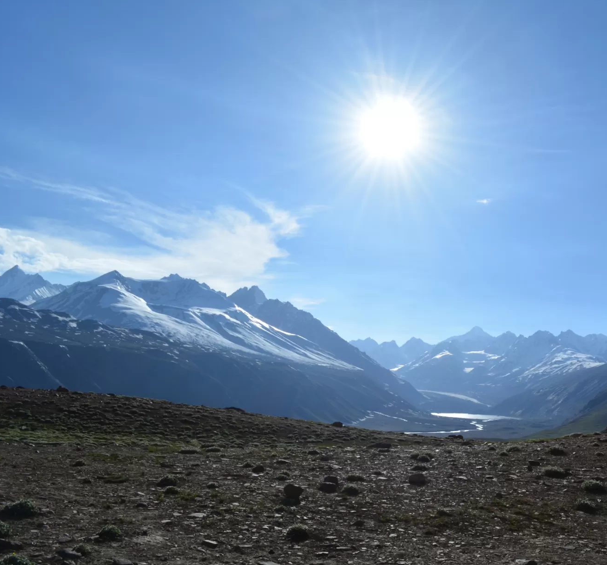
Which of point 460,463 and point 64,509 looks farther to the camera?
point 460,463

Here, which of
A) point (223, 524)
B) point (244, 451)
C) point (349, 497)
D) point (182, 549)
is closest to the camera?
point (182, 549)

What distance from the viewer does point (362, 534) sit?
16.8m

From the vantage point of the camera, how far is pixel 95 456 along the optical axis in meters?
31.7

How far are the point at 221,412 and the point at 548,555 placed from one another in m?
51.8

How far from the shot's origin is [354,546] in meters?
15.6

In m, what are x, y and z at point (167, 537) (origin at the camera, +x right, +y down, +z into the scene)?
(-4.61, 8.65, 15.58)

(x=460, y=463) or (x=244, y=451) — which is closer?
(x=460, y=463)

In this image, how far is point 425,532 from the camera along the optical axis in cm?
1708

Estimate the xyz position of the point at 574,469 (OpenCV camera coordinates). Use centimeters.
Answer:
(1608, 1115, 2721)

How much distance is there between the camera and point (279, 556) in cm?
1445

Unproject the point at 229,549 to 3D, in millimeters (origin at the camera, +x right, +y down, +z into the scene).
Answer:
(-2406, 8642, 14845)

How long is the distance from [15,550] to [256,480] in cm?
1323

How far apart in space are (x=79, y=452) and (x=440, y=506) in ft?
84.8

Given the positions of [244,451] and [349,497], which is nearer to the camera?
[349,497]

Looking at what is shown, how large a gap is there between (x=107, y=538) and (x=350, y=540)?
26.7ft

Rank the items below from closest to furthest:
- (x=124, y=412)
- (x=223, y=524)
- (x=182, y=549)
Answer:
(x=182, y=549) → (x=223, y=524) → (x=124, y=412)

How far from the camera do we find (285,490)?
21462mm

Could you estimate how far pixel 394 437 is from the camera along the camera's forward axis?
5992 centimetres

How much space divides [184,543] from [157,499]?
18.7 ft

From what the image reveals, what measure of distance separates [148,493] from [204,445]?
68.3 feet

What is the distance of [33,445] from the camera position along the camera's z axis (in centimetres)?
3529

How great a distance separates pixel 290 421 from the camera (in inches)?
2438
